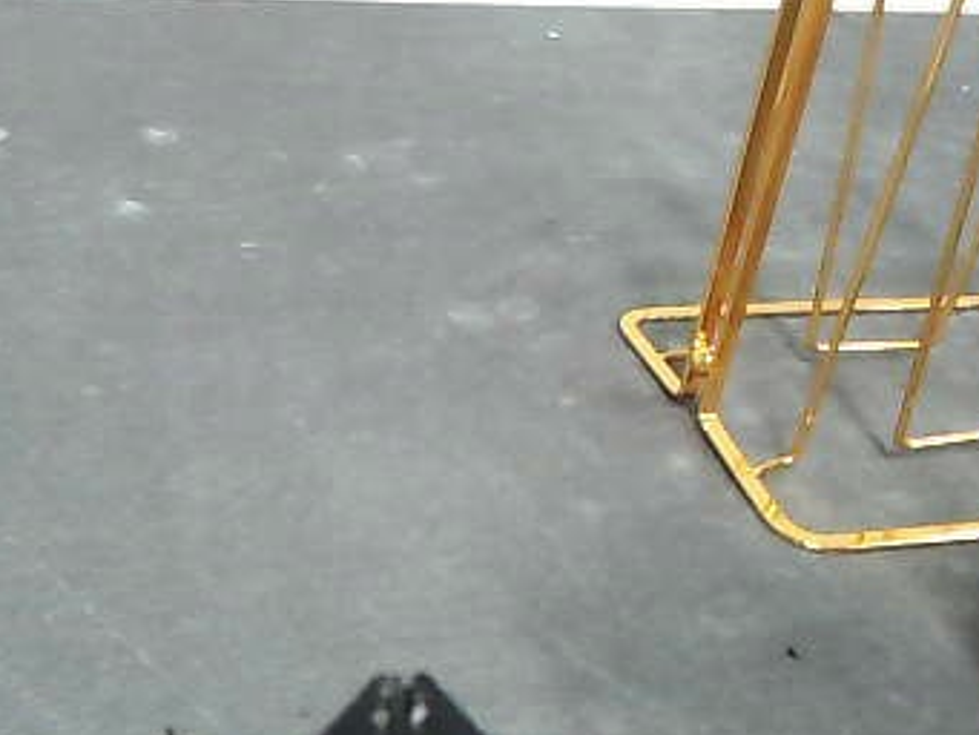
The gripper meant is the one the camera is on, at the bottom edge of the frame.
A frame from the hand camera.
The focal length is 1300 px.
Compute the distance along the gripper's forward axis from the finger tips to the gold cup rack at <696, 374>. 26.6 cm
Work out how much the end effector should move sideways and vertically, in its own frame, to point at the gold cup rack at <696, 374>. right: 9.0 cm, down: 4.4 cm
